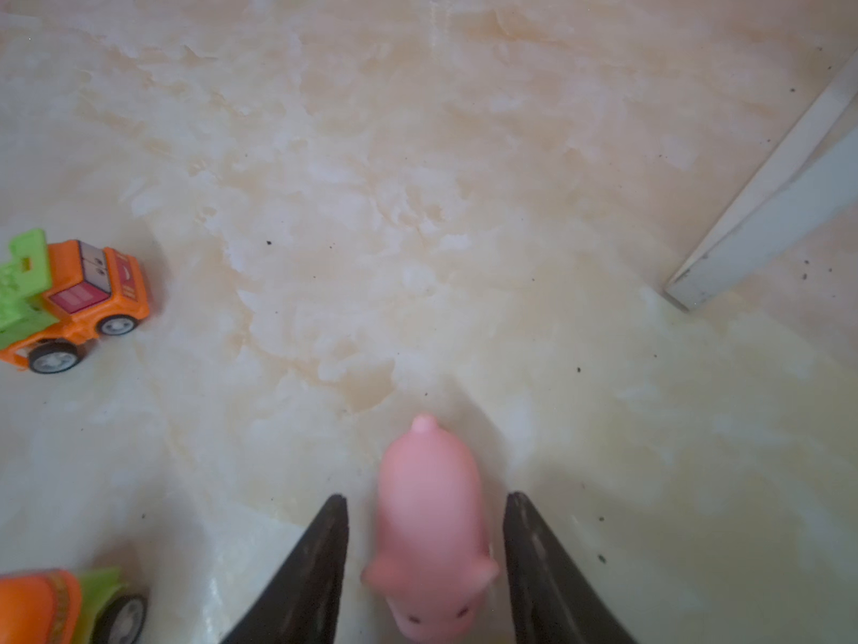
(1) Without moving the dump truck at (38, 301), would the gripper need to be moved left to get in line with it? Return a boolean.
Solution: True
(2) In the image, should the little pink pig at (428, 557) move up or down to reach the dump truck at (38, 301)?
Solution: Up.
(3) Going by the image alone, is the little pink pig at (428, 557) on the right or the left of the dump truck at (38, 301)?
Solution: Right.
